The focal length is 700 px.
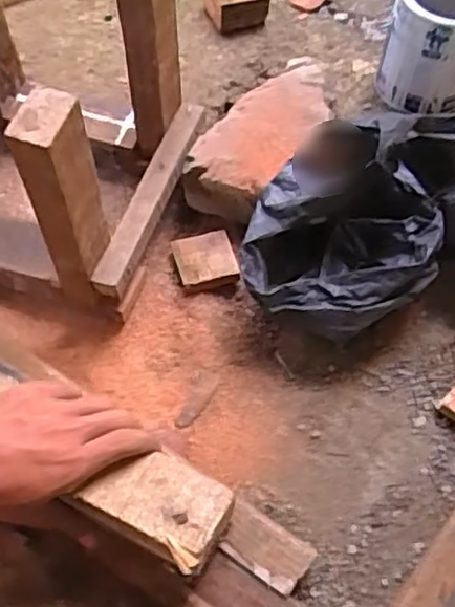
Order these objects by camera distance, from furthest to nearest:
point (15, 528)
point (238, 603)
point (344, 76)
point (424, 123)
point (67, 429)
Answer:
point (344, 76) → point (424, 123) → point (15, 528) → point (238, 603) → point (67, 429)

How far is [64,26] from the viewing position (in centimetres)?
90.1

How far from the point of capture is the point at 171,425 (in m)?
0.651

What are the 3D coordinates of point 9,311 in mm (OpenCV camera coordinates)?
(-217, 9, 702)

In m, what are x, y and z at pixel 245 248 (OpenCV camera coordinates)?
(0.017, -0.049, 0.637)

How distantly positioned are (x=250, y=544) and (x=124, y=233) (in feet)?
0.997

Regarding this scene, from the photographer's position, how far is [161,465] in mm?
491

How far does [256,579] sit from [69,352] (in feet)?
0.934

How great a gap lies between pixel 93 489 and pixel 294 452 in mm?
221

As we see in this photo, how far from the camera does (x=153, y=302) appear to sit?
28.04 inches

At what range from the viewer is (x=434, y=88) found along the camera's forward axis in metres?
0.794

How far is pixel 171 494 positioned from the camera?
480mm

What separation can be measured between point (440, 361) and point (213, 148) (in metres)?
0.312

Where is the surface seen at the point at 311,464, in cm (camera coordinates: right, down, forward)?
(7.6, 14.6, 63.2)

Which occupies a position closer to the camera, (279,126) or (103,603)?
(103,603)

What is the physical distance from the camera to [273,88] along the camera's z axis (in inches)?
30.24

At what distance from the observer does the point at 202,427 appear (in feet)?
2.127

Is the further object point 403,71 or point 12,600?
point 403,71

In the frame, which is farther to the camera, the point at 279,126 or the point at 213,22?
the point at 213,22

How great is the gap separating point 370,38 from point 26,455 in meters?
0.711

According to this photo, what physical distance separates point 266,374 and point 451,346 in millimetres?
185

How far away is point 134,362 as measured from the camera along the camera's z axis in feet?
2.256

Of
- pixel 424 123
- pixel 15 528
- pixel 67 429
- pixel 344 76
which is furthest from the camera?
pixel 344 76
